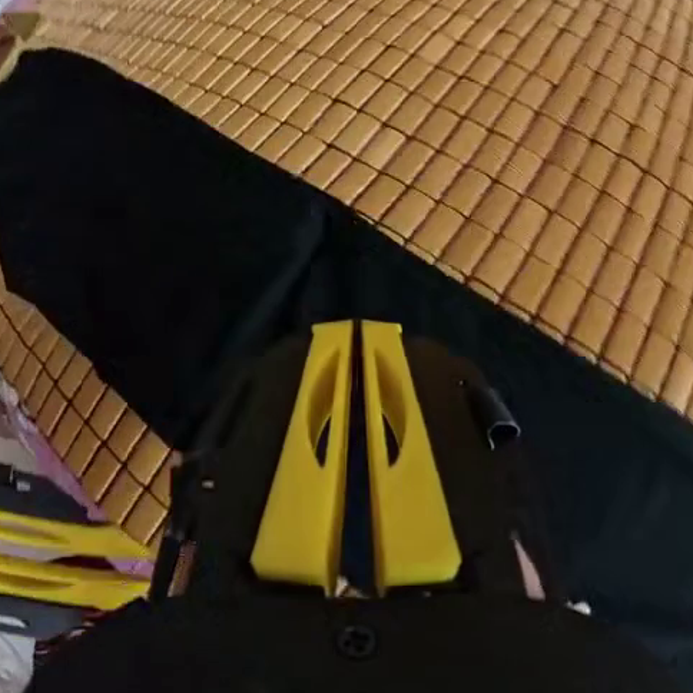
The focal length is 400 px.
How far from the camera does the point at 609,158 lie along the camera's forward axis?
0.29 m

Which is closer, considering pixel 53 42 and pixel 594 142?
pixel 594 142

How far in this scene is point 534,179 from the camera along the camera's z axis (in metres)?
0.30

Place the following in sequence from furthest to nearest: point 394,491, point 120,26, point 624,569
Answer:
point 120,26, point 624,569, point 394,491

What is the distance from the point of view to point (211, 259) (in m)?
0.31

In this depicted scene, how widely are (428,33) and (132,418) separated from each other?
47.4 cm

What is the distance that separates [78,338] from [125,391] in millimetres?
80

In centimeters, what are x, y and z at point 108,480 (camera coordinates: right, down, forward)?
(-20.7, 11.7, 30.7)

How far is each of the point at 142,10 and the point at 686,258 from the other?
29.79 inches

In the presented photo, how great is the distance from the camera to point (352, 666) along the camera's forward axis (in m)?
0.04

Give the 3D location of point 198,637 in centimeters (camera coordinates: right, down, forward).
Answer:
(-2.1, 4.1, 4.6)

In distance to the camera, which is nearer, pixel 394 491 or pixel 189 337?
pixel 394 491

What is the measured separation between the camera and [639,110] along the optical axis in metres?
0.29

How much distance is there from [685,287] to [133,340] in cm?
46.4

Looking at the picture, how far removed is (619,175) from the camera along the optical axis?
28.6 centimetres

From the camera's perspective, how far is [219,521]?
66 millimetres

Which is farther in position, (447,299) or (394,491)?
(447,299)

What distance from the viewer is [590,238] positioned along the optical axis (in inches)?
11.09

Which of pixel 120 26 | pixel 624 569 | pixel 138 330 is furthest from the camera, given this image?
pixel 120 26

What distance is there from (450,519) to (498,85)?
39.8cm

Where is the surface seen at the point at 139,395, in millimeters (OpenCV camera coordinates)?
(-173, 42, 312)

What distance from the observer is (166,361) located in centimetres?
30.5

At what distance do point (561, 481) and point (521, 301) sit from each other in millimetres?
133
